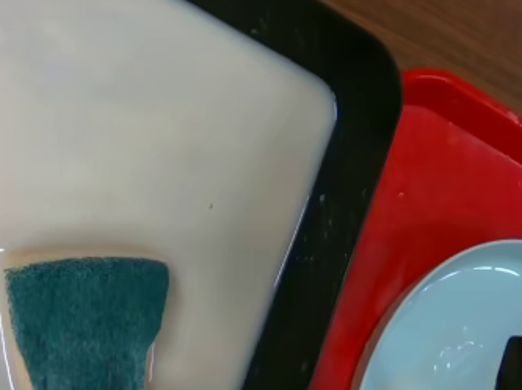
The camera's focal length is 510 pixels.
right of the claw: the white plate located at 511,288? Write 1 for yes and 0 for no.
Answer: 1
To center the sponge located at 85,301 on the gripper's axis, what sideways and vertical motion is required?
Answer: 52 mm to the left, 35 mm down
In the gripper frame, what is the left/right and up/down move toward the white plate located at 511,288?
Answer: 141 mm to the right, 94 mm down
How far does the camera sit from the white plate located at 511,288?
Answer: 267 mm
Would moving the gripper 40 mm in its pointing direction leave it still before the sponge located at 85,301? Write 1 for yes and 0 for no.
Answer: 1
